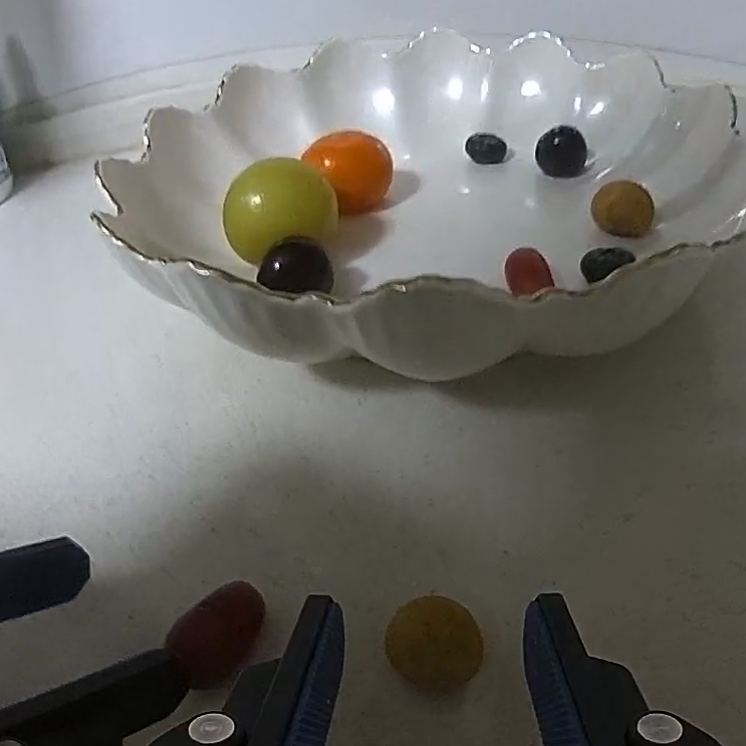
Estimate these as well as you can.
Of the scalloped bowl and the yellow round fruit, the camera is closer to the yellow round fruit.
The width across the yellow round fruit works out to 24 millimetres.
